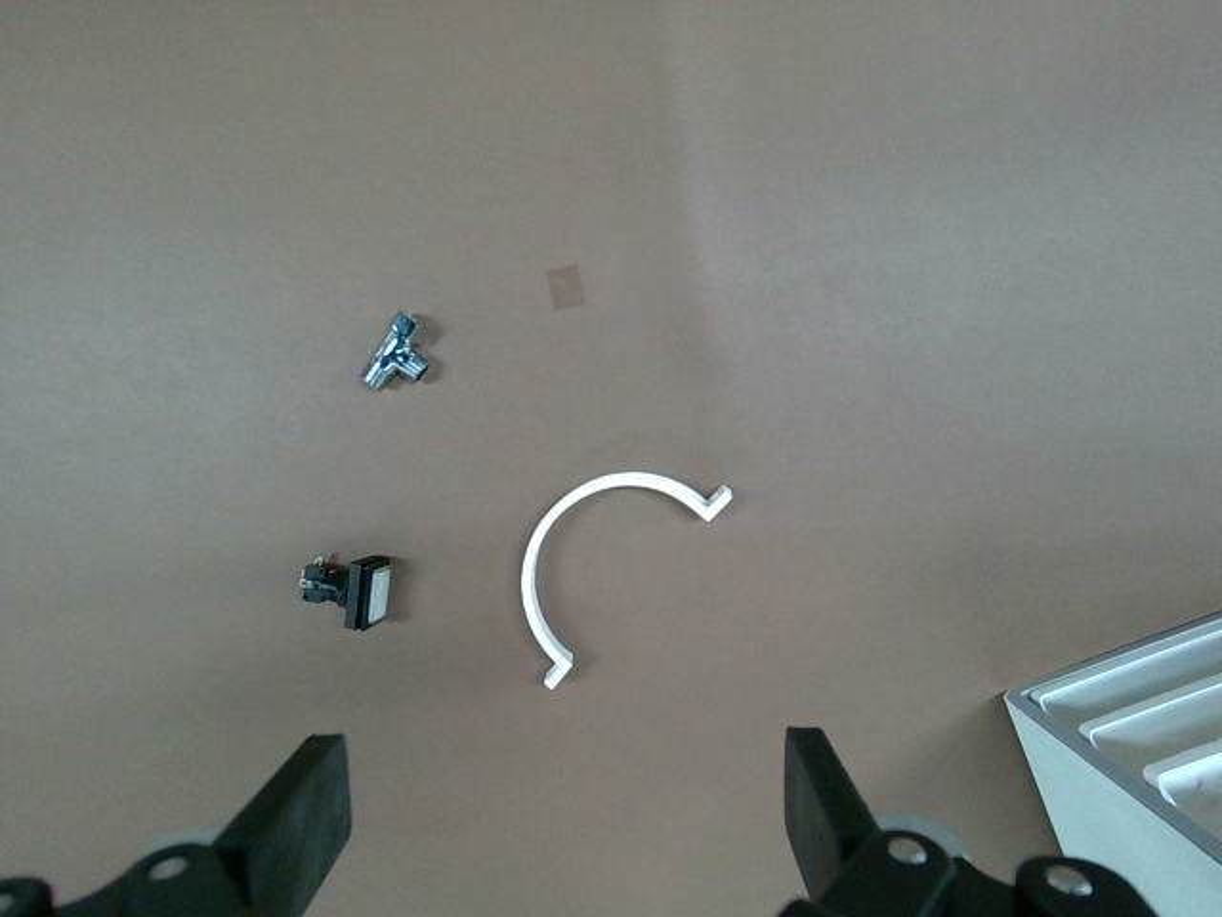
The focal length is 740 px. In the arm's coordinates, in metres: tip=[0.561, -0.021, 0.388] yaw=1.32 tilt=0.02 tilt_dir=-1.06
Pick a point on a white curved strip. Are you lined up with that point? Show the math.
White curved strip: at (707, 507)
Going straight down, the gripper lands at: (611, 496)
Error right in the image: about 0.070 m
Error up in the image: about -0.007 m
Image right, in the arm's axes = (cos(yaw), sin(yaw)) = (cos(1.32), sin(1.32)) = (0.248, 0.969)
Image up, in the arm's axes = (-sin(yaw), cos(yaw)) = (-0.969, 0.248)
Move = error right * image right + error up * image up = 0.070 * (0.248, 0.969) + (-0.007) * (-0.969, 0.248) = (0.024, 0.066) m
New position = tip + move = (0.561, -0.021) + (0.024, 0.066) = (0.585, 0.045) m
Distance to move = sqrt(0.024^2 + 0.066^2) = 0.070 m
Lined up (within 0.02 m)? 0.070 >= 0.02, so no
